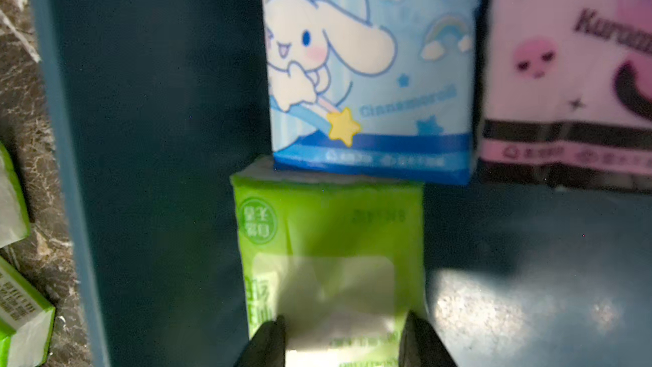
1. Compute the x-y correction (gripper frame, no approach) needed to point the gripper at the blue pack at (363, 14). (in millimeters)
Right 4 mm / up 78 mm
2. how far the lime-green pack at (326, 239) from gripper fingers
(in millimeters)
30 mm
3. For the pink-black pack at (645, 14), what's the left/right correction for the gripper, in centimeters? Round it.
Right 5 cm
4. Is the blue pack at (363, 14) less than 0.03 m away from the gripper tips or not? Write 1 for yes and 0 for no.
0
